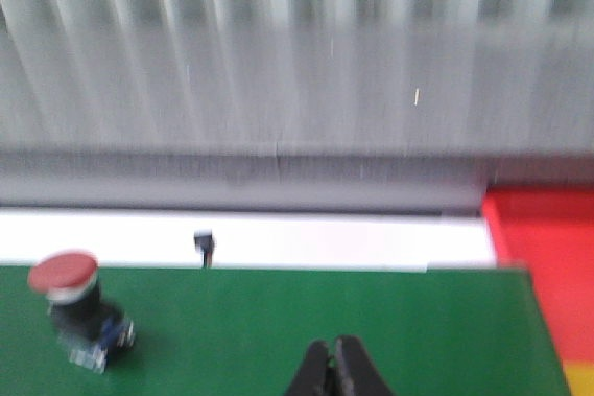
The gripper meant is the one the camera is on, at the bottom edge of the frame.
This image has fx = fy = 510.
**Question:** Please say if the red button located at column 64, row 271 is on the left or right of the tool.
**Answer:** left

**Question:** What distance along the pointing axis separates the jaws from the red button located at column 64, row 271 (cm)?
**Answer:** 18.7 centimeters

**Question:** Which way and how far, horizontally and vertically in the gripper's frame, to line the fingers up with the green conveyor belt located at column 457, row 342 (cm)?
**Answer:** 8.0 centimeters right; 11.3 centimeters down

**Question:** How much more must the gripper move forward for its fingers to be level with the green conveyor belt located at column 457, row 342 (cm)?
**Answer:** 19.8 centimeters

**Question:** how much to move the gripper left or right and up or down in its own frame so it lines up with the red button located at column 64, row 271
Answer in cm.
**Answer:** 16.5 centimeters left; 5.7 centimeters down

